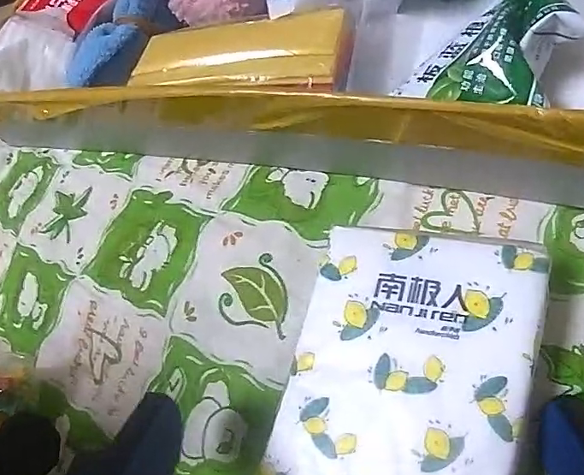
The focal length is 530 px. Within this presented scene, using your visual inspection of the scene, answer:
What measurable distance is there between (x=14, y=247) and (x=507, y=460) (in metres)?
0.201

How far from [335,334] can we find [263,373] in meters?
0.032

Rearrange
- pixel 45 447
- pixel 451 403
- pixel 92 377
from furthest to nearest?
pixel 92 377
pixel 45 447
pixel 451 403

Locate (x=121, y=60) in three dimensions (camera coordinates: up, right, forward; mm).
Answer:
(71, -70, 197)

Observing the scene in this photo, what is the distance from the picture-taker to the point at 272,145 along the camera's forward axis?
0.155 metres

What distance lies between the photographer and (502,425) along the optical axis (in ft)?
0.302

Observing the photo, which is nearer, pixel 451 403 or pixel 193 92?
pixel 451 403

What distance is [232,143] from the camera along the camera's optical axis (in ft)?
0.535

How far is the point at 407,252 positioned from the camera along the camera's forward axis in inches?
4.61

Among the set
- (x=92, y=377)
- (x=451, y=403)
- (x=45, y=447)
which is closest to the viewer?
(x=451, y=403)

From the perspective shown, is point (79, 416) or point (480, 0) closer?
point (79, 416)

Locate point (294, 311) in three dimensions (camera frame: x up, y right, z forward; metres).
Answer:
(-0.020, 0.001, 0.142)

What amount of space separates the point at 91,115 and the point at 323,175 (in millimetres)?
87

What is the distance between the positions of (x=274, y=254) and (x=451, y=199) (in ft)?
0.176

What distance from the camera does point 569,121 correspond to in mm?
98

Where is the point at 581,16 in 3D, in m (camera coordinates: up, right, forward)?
(0.063, 0.078, 0.121)

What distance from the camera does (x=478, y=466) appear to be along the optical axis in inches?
3.53

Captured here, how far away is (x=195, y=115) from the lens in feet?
0.493

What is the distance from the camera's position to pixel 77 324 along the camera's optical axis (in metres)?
0.171

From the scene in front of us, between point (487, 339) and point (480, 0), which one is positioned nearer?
point (487, 339)

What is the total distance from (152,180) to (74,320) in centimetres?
5.9

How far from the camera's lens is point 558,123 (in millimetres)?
100
